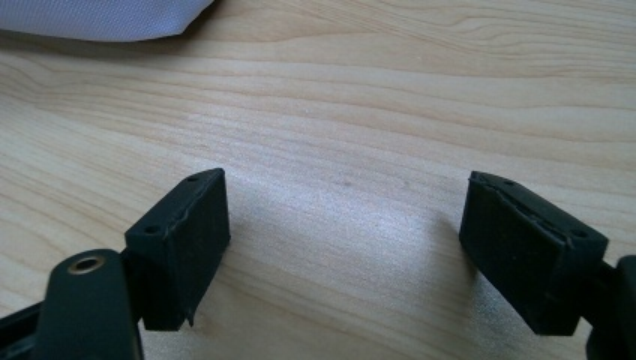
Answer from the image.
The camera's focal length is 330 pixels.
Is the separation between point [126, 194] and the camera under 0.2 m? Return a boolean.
true
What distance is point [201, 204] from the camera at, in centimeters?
approximately 7.4 cm
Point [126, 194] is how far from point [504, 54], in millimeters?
approximately 161 mm
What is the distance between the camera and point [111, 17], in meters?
approximately 0.123 m
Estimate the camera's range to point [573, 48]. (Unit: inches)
approximately 5.7 in
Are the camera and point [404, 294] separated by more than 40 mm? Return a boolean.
true
